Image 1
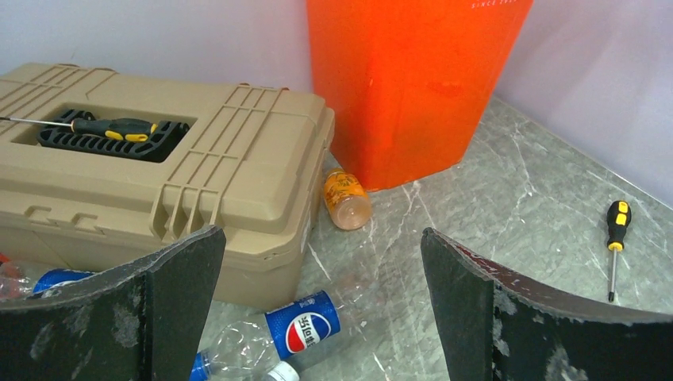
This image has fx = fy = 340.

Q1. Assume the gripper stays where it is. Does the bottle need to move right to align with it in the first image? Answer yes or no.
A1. No.

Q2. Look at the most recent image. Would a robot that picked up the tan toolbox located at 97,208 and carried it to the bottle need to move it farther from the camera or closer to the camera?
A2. Farther.

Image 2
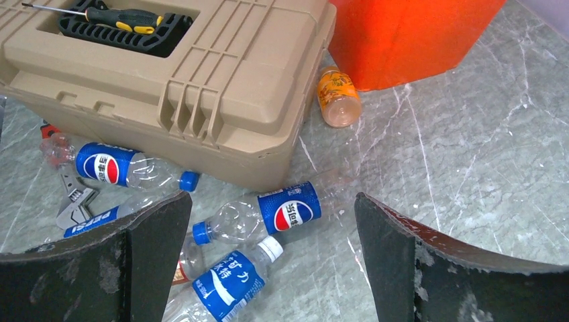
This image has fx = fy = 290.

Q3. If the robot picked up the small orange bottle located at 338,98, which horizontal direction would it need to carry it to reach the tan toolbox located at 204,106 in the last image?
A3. Left.

